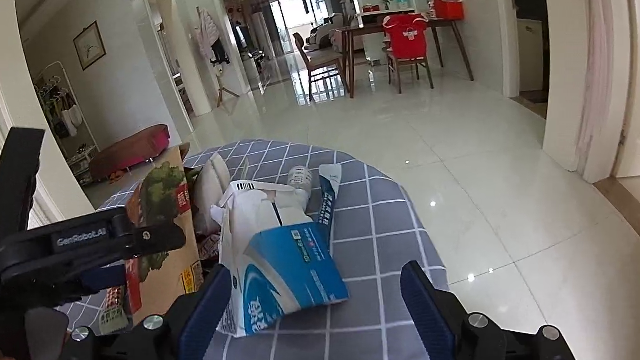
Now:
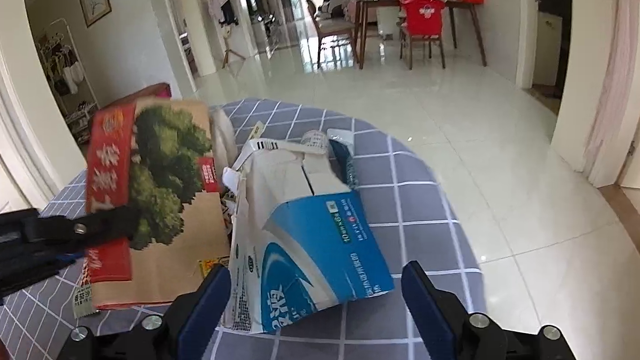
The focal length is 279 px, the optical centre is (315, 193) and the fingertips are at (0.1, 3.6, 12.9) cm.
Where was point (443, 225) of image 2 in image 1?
[411, 234]
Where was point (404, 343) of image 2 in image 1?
[378, 328]
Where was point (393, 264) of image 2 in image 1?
[365, 270]
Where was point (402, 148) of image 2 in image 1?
[377, 173]
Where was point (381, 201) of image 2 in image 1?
[358, 219]
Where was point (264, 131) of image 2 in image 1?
[258, 169]
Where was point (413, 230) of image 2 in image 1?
[385, 240]
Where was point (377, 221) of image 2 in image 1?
[354, 235]
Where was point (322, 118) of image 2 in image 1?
[309, 153]
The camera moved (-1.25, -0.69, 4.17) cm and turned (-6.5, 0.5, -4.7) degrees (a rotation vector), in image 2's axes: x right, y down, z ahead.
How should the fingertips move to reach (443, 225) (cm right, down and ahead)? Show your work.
In image 1: (411, 234)
Lens distortion: too large to triangulate
Estimated depth ~ 16.3 cm
Right of the camera ~ 8.1 cm
Down from the camera ~ 2.1 cm
From the fingertips = (right, down, depth) - fingertips = (8.1, 2.1, 16.3) - (0.1, 3.6, 12.9) = (8.0, -1.5, 3.4) cm
Would the fingertips close on that exact spot? no
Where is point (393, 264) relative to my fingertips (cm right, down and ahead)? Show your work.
In image 1: (365, 270)
Lens distortion: small
Without the rotation = (365, 270) rotated by (6.5, -0.5, 4.7) degrees = (356, 240)
Parallax in x = 356 - 393 = -37 px
Pixels from centre = 356 - 315 = 41 px
Depth = (focal length * move right - pixels from centre * move ahead) / parallax = (279 * (-1.25) - 41 * 4.17) / (-37) = (-348.75 - 170.97) / (-37) = -519.72 / (-37) = 14.0 cm
Right of the camera ~ 4.2 cm
Down from the camera ~ 3.8 cm
From the fingertips = (right, down, depth) - fingertips = (4.2, 3.8, 14.0) - (0.1, 3.6, 12.9) = (4.1, 0.2, 1.1) cm
Would the fingertips close on that exact spot? maybe
